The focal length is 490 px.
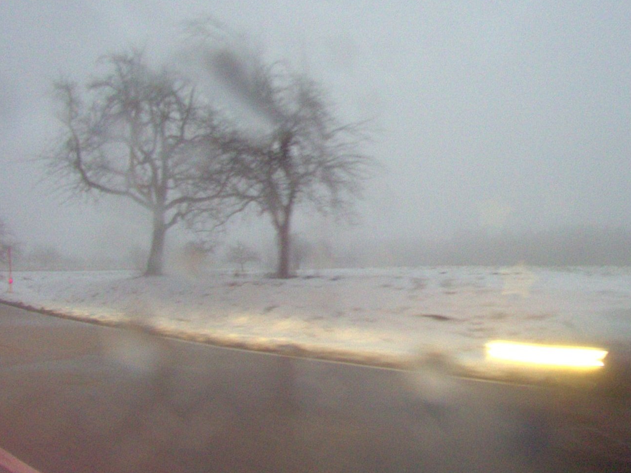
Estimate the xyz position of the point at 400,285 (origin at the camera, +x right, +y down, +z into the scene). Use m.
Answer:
(2.24, 1.24, 12.59)

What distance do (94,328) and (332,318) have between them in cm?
602

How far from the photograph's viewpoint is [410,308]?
10.6 meters

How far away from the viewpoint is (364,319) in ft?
36.0

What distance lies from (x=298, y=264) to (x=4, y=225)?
5112 centimetres

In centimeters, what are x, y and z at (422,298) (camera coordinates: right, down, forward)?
(240, 135, 1074)

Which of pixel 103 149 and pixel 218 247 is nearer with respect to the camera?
pixel 218 247

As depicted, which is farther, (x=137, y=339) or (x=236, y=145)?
(x=137, y=339)

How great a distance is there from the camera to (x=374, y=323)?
10.7 meters

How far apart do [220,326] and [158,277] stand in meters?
9.54

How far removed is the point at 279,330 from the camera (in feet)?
39.4

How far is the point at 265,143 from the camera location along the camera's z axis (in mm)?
2442

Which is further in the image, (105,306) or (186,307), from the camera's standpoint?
(105,306)

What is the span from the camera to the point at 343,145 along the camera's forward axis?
2142 millimetres

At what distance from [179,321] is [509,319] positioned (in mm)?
9086

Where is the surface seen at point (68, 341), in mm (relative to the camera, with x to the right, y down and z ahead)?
(-5239, 2179, 10827)

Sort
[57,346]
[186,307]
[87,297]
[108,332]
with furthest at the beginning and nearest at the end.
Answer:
[87,297]
[186,307]
[108,332]
[57,346]

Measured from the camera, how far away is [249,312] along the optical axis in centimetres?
1371

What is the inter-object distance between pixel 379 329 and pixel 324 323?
1653 millimetres

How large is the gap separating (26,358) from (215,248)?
873cm

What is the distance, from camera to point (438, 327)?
978 cm

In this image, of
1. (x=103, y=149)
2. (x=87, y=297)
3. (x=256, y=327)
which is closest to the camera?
(x=256, y=327)

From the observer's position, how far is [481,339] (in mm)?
8958
